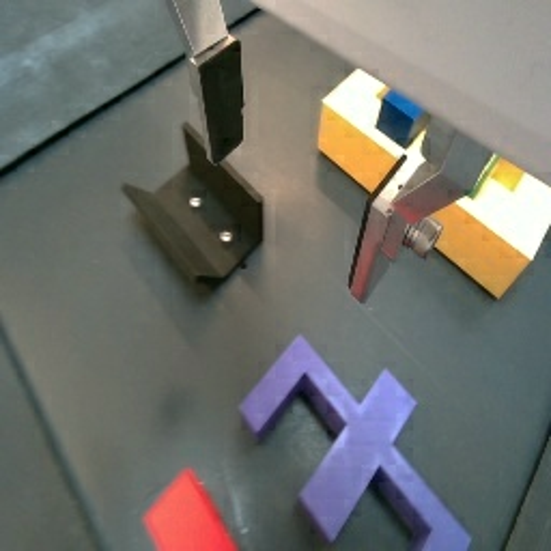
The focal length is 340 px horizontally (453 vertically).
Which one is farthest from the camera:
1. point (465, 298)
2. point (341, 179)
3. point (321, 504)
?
point (341, 179)

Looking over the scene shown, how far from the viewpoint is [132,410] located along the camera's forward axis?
28.3 cm

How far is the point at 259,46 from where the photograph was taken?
0.512 meters

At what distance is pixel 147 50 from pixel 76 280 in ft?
0.891

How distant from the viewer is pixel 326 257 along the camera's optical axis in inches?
13.77

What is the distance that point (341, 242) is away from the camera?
358 millimetres

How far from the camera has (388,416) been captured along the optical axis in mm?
252

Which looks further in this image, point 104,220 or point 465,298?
point 104,220

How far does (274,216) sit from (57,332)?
0.757ft

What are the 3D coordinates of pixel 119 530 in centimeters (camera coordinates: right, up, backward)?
(-11.1, -14.2, -24.6)

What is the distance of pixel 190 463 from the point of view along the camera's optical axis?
0.266 meters

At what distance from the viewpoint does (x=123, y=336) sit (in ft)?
1.018

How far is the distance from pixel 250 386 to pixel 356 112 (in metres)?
0.243

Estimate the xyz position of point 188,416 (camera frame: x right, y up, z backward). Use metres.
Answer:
(-0.068, -0.089, -0.281)

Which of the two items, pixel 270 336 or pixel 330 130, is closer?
pixel 270 336

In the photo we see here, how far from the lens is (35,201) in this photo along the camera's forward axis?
379 millimetres

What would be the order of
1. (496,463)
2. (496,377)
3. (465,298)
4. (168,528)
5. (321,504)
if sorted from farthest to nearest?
1. (465,298)
2. (496,377)
3. (496,463)
4. (321,504)
5. (168,528)

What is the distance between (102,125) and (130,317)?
0.226 m

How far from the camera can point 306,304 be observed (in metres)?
0.326

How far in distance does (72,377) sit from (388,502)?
27.5 cm

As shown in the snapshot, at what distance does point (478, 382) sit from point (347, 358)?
116 mm

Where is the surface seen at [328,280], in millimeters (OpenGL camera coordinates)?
(59, -4, -337)

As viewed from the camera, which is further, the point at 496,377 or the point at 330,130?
the point at 330,130
